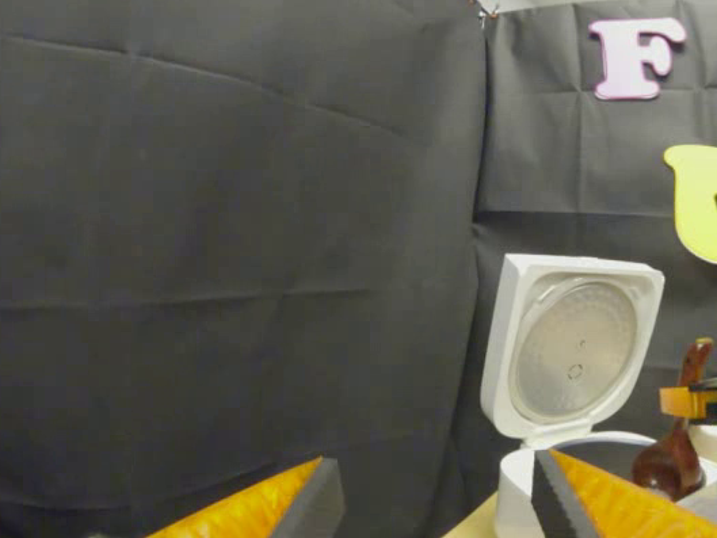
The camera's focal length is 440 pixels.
- depth check: the spot at (487, 58) vs the spot at (403, 92), which is farther
- Between the spot at (487, 58) and the spot at (403, 92), the object deeper in the scene is the spot at (487, 58).
- Now determine: the spot at (689, 311) or the spot at (118, 358), which is farther from the camera?
- Of the spot at (689, 311) and the spot at (118, 358), the camera is farther from the spot at (689, 311).
- What's the z-distance of the spot at (404, 161) from the camera?
- From where the picture was taken, the spot at (404, 161) is about 101.1 cm away.
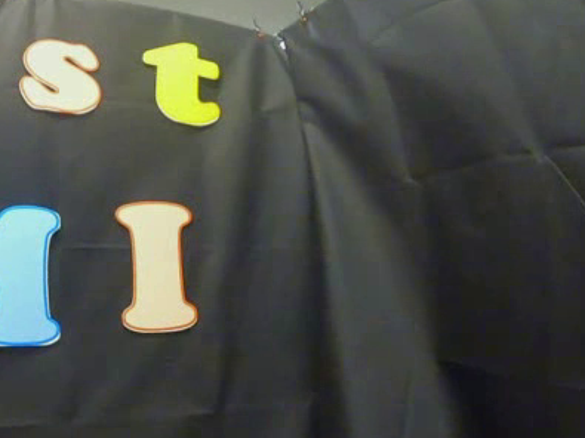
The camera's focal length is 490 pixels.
- depth check: the spot at (202, 367) vs the spot at (86, 388), which is farther
- Between the spot at (202, 367) and the spot at (86, 388), the object deeper in the scene is the spot at (202, 367).
- Now determine: the spot at (356, 348) or the spot at (11, 286), which is farther from the camera?
- Of the spot at (356, 348) and the spot at (11, 286), the camera is farther from the spot at (356, 348).
- What's the z-distance of the spot at (70, 308) from the camera?
- From where the picture was taken, the spot at (70, 308) is about 77.2 cm away.
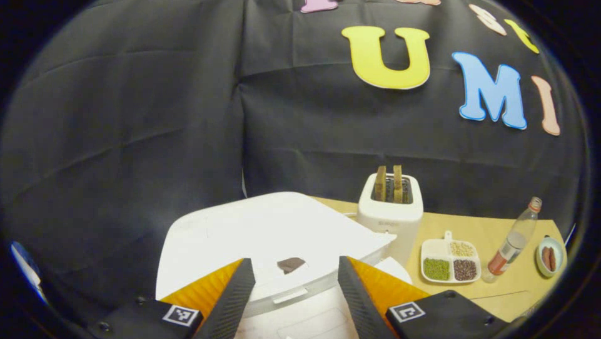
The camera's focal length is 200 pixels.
- depth check: the spot at (236, 265) vs the spot at (184, 119), which is farther
- Between the spot at (236, 265) and the spot at (184, 119), the object deeper in the scene is the spot at (184, 119).
- What's the z-distance of the spot at (209, 64) from the camera?
- From where the picture was taken, the spot at (209, 64) is about 72.5 cm away.
